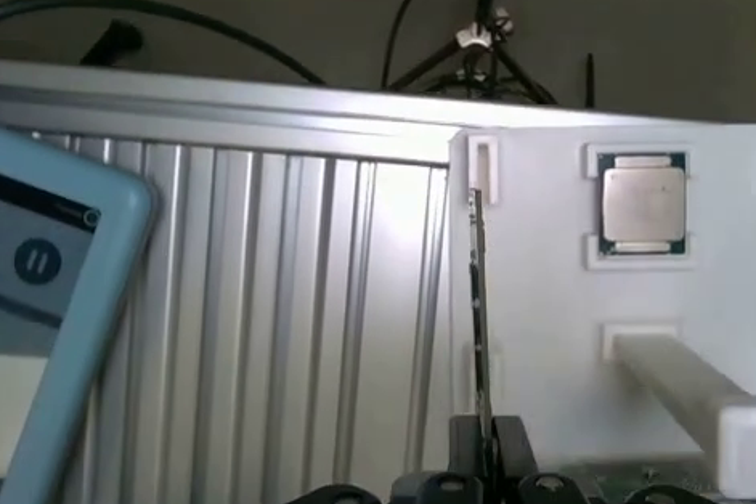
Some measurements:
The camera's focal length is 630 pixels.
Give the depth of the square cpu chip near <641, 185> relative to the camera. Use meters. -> 0.322 m
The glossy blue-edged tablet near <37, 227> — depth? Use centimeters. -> 31.6 cm
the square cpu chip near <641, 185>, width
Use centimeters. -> 4.2 cm
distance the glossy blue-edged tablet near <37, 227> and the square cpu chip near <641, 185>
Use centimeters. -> 30.7 cm
